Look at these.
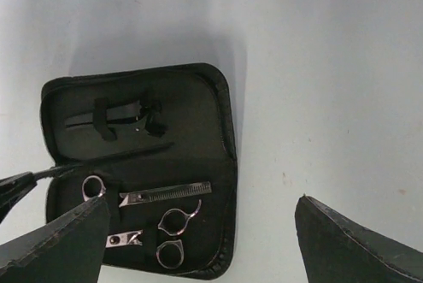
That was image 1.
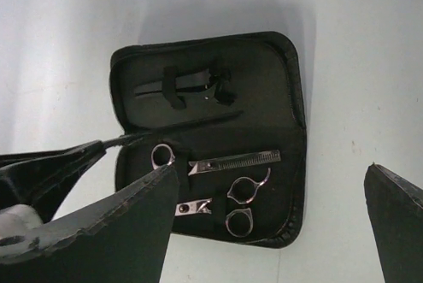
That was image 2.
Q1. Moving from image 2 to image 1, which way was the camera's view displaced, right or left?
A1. Right

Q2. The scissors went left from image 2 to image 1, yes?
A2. Yes

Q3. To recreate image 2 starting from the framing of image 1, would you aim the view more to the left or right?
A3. Left

